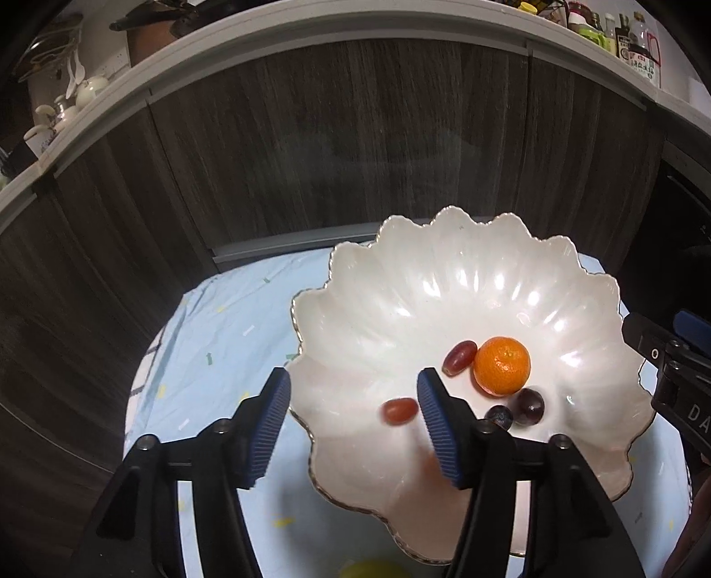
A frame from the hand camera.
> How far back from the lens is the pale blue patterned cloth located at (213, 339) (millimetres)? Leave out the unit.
258
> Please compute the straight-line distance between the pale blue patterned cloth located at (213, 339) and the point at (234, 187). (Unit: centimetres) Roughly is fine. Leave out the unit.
27
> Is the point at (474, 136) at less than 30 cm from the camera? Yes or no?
no
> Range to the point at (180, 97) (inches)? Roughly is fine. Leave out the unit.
11
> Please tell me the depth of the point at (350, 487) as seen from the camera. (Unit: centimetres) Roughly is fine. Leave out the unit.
12
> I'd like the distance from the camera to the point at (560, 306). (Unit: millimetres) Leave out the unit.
212
